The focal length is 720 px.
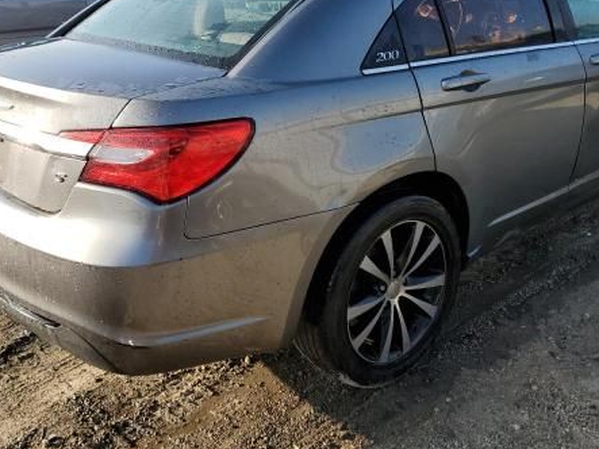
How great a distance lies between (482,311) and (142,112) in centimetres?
196

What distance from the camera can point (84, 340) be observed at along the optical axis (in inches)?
88.3

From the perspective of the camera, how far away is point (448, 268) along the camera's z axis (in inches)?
117

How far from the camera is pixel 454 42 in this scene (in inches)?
112

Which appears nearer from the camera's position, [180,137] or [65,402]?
[180,137]

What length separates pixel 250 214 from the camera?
2.20m

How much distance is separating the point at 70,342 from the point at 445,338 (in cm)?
161

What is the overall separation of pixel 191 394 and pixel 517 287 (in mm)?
1700

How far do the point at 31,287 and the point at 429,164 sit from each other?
1.44 meters

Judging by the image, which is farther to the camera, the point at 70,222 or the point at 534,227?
the point at 534,227

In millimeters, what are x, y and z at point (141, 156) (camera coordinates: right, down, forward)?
(-449, -195, 2069)

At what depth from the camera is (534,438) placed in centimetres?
255

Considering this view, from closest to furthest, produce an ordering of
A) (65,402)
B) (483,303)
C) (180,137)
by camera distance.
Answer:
(180,137) → (65,402) → (483,303)

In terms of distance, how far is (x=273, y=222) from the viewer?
2.26m

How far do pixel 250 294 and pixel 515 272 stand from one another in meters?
1.93

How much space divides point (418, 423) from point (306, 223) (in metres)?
0.91

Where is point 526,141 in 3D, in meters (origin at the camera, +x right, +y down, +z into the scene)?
(1.00, -0.37, 3.14)

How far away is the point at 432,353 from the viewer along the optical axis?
3.07 metres

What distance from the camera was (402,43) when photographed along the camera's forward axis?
8.69ft

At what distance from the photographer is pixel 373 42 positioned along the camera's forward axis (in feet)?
8.39

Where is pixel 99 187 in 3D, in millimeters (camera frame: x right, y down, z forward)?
(-580, -109, 2123)

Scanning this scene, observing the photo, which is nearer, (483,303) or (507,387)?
(507,387)

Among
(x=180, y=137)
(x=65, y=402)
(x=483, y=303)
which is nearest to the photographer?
(x=180, y=137)
